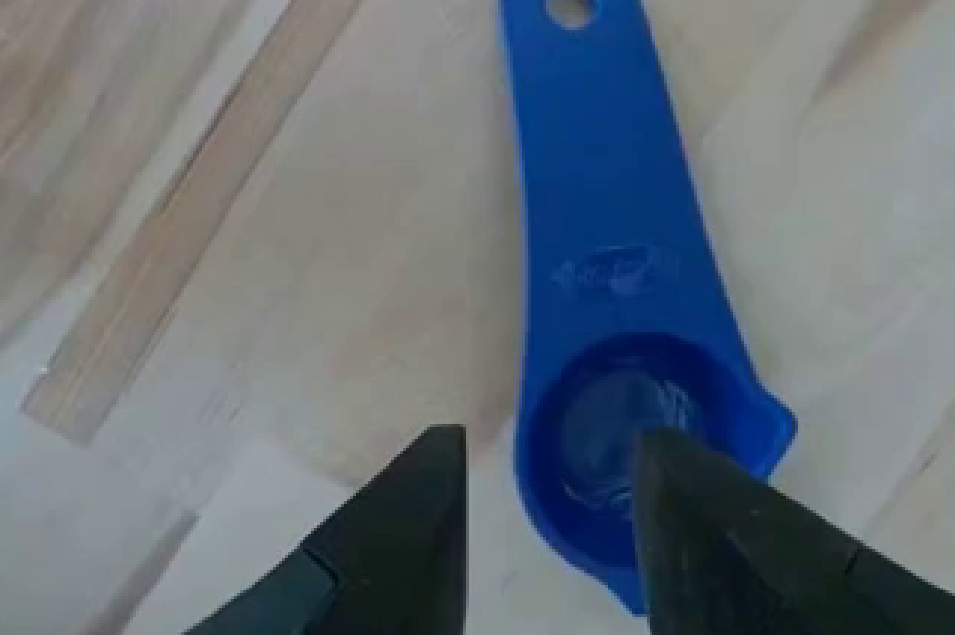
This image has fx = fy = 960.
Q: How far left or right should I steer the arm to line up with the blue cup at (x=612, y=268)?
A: Right 1.8 centimeters.
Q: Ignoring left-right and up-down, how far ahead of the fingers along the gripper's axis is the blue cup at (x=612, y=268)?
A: 8.7 centimeters.
